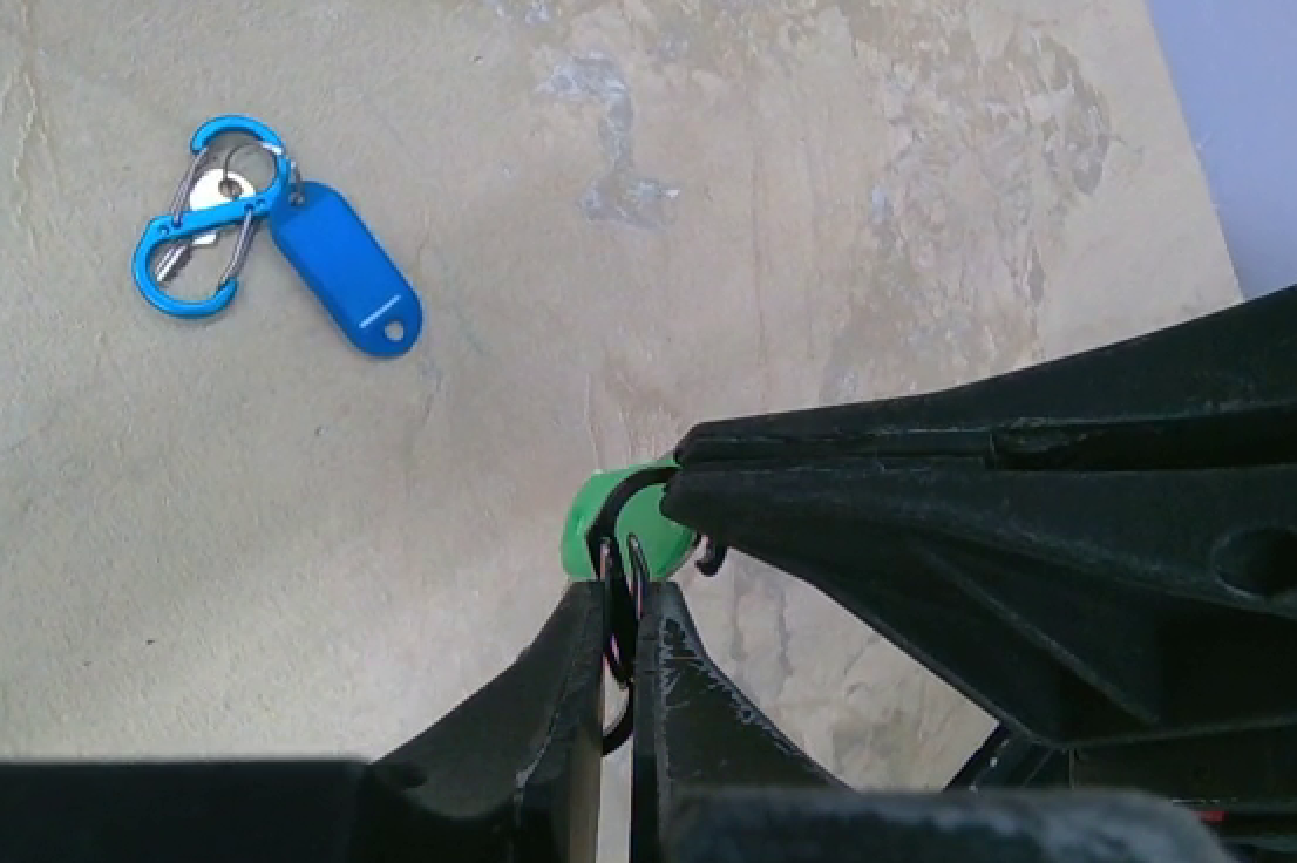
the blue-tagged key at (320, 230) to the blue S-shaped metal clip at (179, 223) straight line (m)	0.031
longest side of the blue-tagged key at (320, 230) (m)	0.047
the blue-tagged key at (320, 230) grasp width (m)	0.020
